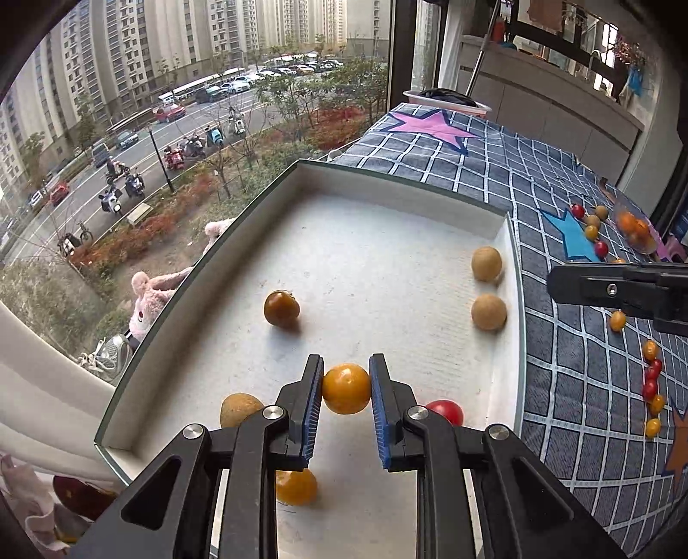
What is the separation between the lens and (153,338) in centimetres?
12.6

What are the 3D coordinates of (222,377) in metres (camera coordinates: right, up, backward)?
(-0.076, -0.051, -0.144)

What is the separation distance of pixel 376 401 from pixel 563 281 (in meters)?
0.103

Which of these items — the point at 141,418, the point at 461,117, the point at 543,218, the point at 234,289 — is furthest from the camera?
the point at 461,117

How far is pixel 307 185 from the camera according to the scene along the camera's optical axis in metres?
0.251

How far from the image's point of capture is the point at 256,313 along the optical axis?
17.2 centimetres

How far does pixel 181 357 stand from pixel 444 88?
1.293 meters

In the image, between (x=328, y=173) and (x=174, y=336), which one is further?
(x=328, y=173)

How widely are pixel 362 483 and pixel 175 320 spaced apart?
0.479 ft

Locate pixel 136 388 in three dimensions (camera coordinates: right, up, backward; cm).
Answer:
(-12.7, -5.7, -11.5)

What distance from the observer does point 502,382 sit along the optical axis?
13.3 centimetres

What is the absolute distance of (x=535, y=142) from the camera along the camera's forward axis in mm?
407

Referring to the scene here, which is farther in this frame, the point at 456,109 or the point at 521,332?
the point at 456,109

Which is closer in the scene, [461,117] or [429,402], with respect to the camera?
[429,402]

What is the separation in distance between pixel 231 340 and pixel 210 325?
22 mm

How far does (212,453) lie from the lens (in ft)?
0.201

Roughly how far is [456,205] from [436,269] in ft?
0.232

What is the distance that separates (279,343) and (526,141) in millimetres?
620

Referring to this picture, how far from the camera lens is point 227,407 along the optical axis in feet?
0.366

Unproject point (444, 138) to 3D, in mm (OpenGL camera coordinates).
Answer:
(168, 268, -377)

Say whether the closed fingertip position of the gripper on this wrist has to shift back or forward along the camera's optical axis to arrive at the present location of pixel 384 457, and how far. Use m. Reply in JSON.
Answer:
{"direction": "back", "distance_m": 0.062}

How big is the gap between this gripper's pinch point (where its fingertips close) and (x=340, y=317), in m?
0.046

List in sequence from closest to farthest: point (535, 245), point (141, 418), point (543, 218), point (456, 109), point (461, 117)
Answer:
point (141, 418), point (535, 245), point (543, 218), point (461, 117), point (456, 109)

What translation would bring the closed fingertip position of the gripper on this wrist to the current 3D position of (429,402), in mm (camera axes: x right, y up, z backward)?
(48, -28, -8)

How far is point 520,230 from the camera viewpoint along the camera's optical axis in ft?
0.782

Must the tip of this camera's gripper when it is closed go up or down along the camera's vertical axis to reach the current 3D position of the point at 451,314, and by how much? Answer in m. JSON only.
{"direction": "up", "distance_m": 0.021}

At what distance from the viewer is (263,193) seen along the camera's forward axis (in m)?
0.202
